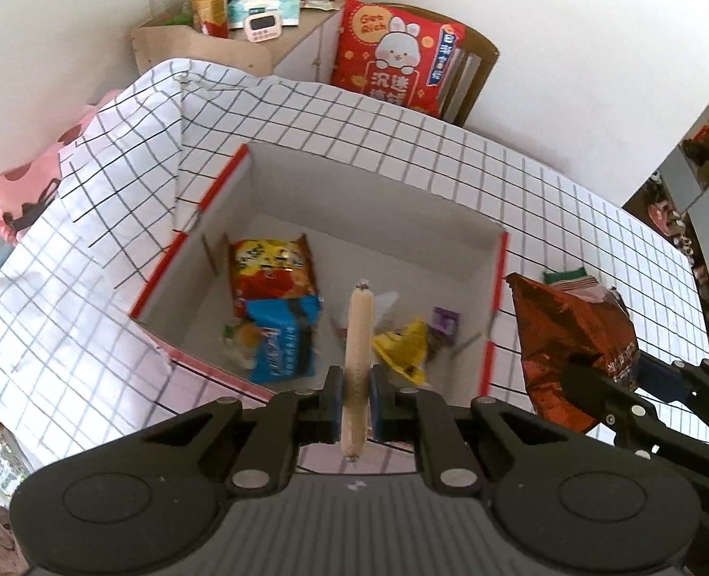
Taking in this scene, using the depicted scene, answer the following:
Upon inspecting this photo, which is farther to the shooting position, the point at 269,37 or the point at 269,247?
the point at 269,37

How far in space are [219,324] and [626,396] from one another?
0.343m

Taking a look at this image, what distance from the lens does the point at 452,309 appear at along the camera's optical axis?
1.263 feet

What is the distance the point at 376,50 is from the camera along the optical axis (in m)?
0.834

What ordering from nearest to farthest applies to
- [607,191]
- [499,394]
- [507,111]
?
[499,394]
[507,111]
[607,191]

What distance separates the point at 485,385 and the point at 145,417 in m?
0.305

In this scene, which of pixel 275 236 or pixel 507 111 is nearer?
pixel 275 236

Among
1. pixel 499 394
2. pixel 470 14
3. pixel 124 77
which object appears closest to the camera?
pixel 499 394

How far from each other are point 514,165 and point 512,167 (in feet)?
0.034

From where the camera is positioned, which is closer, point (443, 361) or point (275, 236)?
point (443, 361)

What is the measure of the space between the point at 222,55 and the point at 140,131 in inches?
9.07

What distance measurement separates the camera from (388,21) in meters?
0.777

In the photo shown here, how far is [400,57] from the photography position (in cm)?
84.4

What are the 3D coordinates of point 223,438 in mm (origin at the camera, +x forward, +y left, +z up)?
(75, 31, -36)

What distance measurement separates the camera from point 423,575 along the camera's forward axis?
0.037 m

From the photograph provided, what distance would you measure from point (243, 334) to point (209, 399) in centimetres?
7.6

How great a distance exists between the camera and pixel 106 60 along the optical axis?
1.490 ft

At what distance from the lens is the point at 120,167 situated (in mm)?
393

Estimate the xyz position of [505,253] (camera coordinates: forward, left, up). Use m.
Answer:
(0.307, -0.140, 0.032)

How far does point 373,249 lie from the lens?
40.3 cm

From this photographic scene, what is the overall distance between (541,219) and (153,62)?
789 mm

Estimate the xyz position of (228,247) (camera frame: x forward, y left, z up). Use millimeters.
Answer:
(340, 127, 41)

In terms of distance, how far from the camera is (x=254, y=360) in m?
0.296
